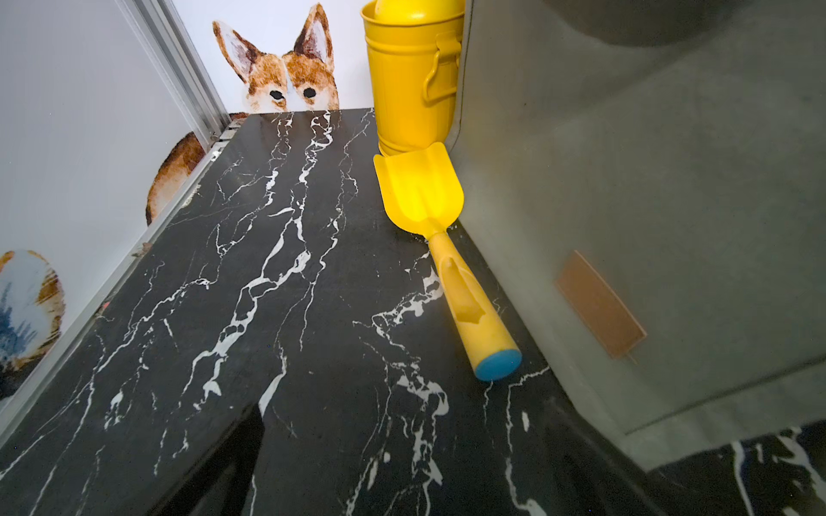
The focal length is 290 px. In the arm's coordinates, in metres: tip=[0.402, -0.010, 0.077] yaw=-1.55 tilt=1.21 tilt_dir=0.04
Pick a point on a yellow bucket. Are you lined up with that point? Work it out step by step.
Yellow bucket: pixel (411, 52)
Where the gripper would land, going straight down: (411, 455)
Gap right in the image ~ 0.008 m
Gap up in the image ~ 0.226 m
Image right, in the arm's axes = (cos(yaw), sin(yaw)) = (cos(-1.55), sin(-1.55)) = (0.021, -1.000)
Image up, in the arm's axes = (-sin(yaw), cos(yaw)) = (1.000, 0.021)
Move = gap right * image right + gap up * image up = 0.008 * (0.021, -1.000) + 0.226 * (1.000, 0.021) = (0.226, -0.003) m
New position = tip + move = (0.402, -0.010) + (0.226, -0.003) = (0.628, -0.013) m
Distance to move = sqrt(0.226**2 + (-0.003)**2) = 0.226 m
Lined up (within 0.02 m)? 0.226 >= 0.02, so no
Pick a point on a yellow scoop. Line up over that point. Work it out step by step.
Yellow scoop: pixel (423, 194)
Where the gripper would land, going straight down: (411, 455)
Gap right in the image ~ 0.014 m
Gap up in the image ~ 0.172 m
Image right, in the arm's axes = (cos(yaw), sin(yaw)) = (cos(-1.55), sin(-1.55)) = (0.021, -1.000)
Image up, in the arm's axes = (-sin(yaw), cos(yaw)) = (1.000, 0.021)
Move = gap right * image right + gap up * image up = 0.014 * (0.021, -1.000) + 0.172 * (1.000, 0.021) = (0.172, -0.010) m
New position = tip + move = (0.402, -0.010) + (0.172, -0.010) = (0.574, -0.020) m
Distance to move = sqrt(0.172**2 + (-0.010)**2) = 0.172 m
Lined up already (within 0.02 m)? 0.172 >= 0.02, so no
